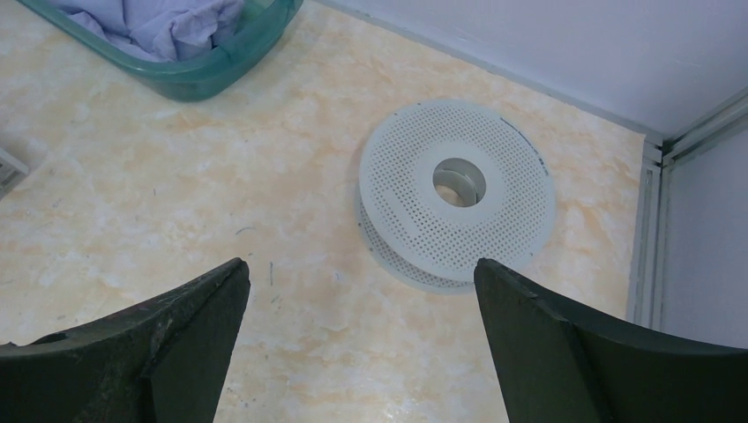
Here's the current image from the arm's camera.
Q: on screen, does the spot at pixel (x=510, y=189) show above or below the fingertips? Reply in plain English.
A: In the shot, the spot at pixel (x=510, y=189) is above the fingertips.
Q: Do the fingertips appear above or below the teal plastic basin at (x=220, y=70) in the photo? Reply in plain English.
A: The fingertips appear below the teal plastic basin at (x=220, y=70) in the photo.
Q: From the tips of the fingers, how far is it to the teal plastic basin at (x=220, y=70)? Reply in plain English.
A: The straight-line distance between the gripper tips and the teal plastic basin at (x=220, y=70) is 32.2 centimetres.
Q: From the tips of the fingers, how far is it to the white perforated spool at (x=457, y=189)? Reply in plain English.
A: The straight-line distance between the gripper tips and the white perforated spool at (x=457, y=189) is 29.2 centimetres.
